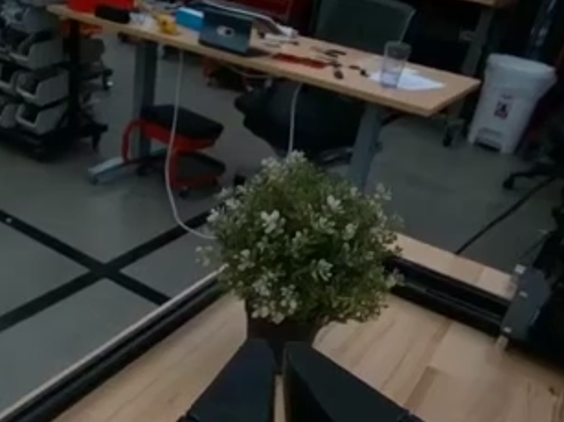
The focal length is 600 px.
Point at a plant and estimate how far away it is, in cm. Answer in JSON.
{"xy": [305, 241], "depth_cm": 51.9}
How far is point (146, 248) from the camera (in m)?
2.68
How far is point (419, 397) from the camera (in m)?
0.64
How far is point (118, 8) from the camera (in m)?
2.88
